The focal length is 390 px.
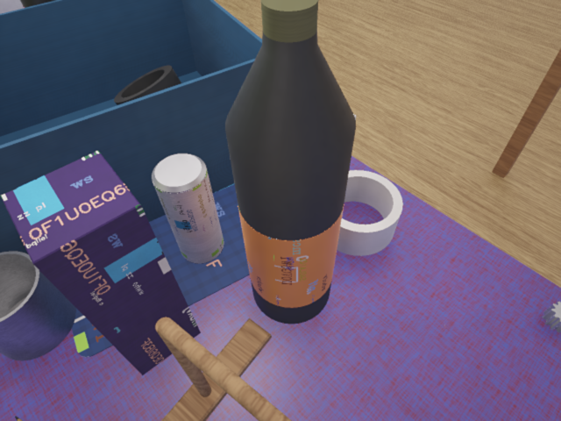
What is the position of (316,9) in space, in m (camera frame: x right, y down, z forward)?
(0.018, -0.103, 0.199)

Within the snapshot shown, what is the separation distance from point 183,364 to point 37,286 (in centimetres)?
17.6

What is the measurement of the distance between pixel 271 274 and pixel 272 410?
141 mm

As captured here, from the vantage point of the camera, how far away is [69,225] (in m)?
0.237

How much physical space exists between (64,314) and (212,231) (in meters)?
0.174

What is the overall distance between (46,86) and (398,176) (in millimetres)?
1320

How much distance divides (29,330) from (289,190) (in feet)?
0.972

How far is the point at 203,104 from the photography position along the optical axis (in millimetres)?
432

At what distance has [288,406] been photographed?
1.193 ft

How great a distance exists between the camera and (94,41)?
23.72 inches

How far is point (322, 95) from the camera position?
0.734ft

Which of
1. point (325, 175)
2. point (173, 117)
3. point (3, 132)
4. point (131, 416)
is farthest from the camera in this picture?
point (3, 132)

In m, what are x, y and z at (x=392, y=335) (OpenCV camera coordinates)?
(0.117, 0.130, 0.404)

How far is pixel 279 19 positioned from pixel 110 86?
561 mm

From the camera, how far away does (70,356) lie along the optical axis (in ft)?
1.307

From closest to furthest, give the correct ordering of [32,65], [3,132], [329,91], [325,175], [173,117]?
[329,91], [325,175], [173,117], [32,65], [3,132]

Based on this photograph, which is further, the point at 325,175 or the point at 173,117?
the point at 173,117

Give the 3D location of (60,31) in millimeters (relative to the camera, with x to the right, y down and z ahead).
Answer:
(-324, -263, 569)

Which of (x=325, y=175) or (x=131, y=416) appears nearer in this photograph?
(x=325, y=175)

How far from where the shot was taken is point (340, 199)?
0.941ft

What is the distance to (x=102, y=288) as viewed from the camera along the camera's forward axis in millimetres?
271

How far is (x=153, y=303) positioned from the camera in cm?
32.1

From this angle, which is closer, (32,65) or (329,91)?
(329,91)
